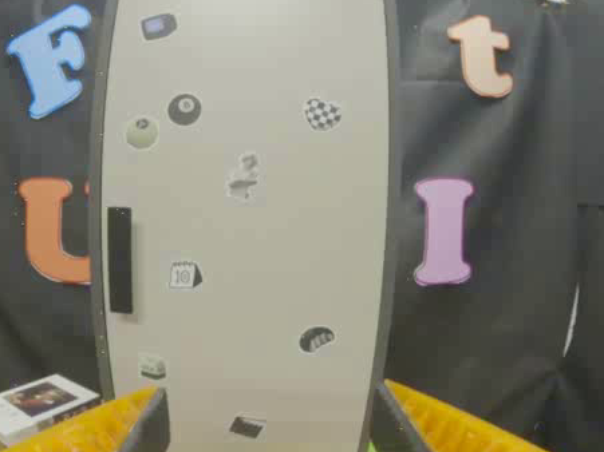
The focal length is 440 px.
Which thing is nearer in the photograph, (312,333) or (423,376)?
(312,333)

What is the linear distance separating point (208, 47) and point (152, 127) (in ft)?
0.449

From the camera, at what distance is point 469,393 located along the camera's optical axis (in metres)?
1.154

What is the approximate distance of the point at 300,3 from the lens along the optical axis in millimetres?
502

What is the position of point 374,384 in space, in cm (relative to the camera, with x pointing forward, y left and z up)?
(55.2, -10.2, -24.3)

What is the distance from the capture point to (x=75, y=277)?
1.026 metres

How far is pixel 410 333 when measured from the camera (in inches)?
45.47

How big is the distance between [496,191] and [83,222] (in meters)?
1.122

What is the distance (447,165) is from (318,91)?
73.3 cm

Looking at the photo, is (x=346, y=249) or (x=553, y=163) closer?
(x=346, y=249)

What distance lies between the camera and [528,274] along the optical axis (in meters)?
1.146

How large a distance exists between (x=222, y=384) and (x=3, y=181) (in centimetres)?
98.1

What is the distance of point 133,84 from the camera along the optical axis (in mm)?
496

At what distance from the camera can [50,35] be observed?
1.049 metres

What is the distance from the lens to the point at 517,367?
3.760 feet

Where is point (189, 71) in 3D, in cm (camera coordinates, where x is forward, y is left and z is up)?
(50.0, 13.5, 22.1)

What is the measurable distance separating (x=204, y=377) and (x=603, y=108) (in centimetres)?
116.1

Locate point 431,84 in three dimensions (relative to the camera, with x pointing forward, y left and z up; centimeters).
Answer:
(110.1, -35.9, 43.7)

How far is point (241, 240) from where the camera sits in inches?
20.59

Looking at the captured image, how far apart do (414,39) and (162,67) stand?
2.866 ft
